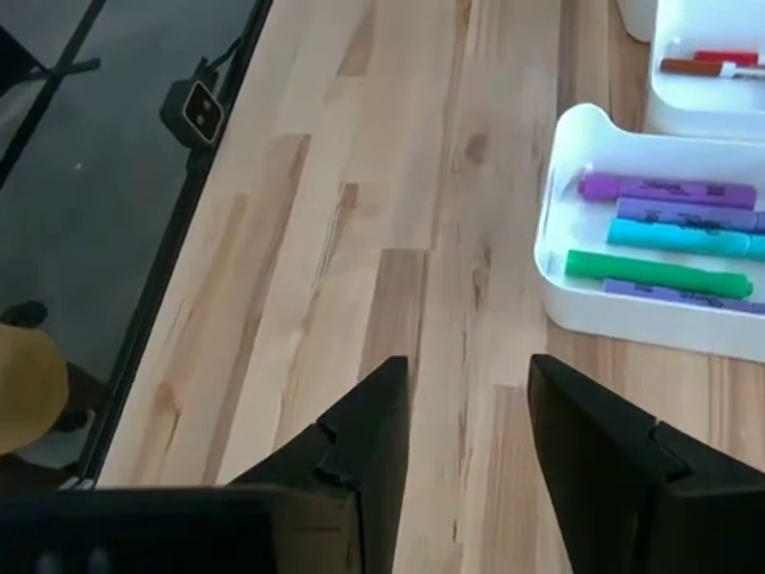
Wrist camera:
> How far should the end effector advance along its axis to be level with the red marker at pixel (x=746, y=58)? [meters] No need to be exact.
0.36 meters
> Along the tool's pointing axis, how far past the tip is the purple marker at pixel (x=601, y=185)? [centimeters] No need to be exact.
29 centimeters
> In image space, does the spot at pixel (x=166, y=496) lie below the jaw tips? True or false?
true
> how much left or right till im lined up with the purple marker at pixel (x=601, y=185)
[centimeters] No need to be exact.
right by 12 centimeters
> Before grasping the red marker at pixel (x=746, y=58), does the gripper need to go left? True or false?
false
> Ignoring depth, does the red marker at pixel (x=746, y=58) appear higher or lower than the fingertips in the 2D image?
higher
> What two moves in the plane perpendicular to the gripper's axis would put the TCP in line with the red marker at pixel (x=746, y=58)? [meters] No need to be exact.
right by 0.25 meters, up by 0.08 meters
